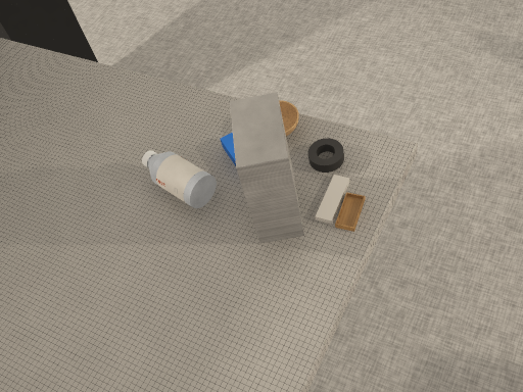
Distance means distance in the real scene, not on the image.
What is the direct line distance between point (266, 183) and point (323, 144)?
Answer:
9 inches
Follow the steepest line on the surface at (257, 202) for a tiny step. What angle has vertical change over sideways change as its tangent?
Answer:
90°
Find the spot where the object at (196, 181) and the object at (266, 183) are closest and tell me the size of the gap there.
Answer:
2 inches
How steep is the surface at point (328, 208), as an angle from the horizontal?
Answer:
0°
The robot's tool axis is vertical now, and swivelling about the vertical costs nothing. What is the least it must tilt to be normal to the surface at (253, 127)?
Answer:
0°
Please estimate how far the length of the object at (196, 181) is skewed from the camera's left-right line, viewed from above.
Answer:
40°
